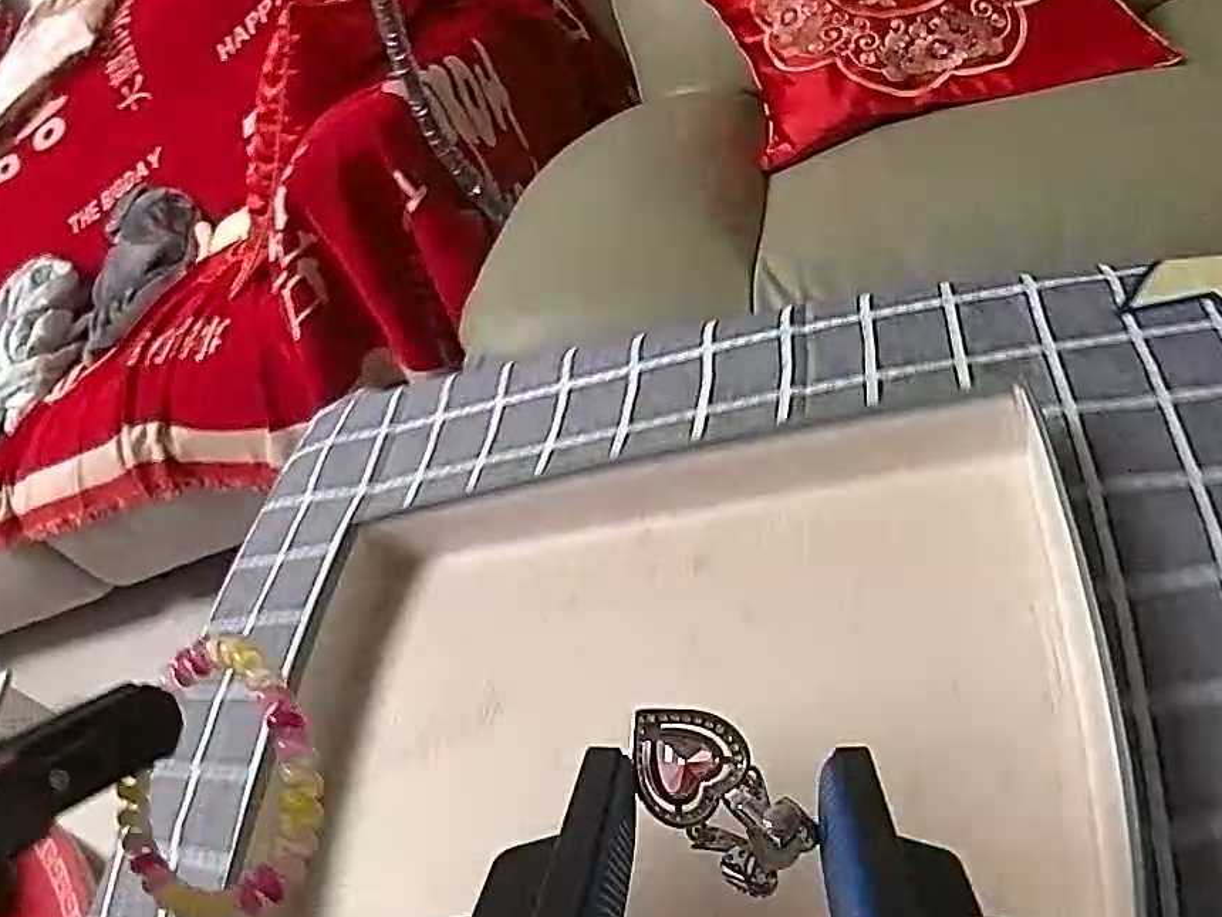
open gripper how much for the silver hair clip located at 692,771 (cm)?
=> About 1.6 centimetres
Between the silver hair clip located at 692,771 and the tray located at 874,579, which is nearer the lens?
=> The silver hair clip
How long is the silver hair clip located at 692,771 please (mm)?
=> About 33 millimetres
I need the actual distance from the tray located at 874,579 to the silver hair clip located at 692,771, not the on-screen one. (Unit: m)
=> About 0.178 metres
